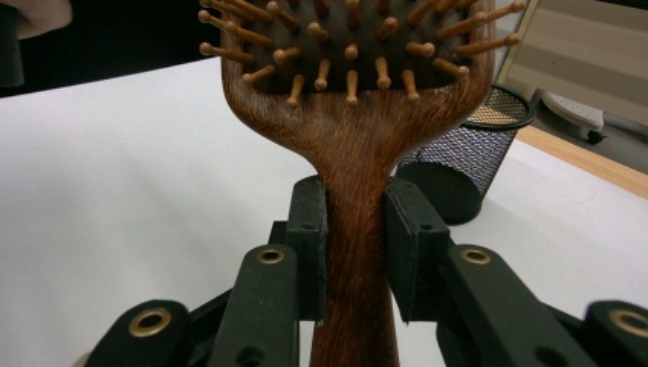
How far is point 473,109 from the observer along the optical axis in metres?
0.09

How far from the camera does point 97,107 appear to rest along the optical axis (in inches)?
15.51

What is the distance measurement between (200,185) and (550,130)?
73.66 inches

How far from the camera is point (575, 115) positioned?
5.164ft

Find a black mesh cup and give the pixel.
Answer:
(466, 156)

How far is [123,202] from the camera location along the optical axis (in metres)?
0.28

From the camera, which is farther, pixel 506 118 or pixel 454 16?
pixel 506 118

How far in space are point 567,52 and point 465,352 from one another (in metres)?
1.47

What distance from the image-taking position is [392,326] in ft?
0.29

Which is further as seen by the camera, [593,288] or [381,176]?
[593,288]

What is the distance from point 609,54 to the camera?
1.08 meters

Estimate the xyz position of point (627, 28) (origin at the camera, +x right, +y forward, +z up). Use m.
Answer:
(0.937, 1.021, 0.477)

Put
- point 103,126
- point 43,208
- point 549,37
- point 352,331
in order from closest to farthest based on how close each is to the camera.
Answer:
point 352,331 < point 43,208 < point 103,126 < point 549,37

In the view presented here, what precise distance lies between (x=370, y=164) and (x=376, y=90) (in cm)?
1.9

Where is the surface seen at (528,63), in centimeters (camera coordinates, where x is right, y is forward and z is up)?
(79.0, 127.3, 46.2)

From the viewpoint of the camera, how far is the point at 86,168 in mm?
310

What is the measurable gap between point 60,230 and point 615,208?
485 millimetres

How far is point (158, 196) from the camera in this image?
0.29m
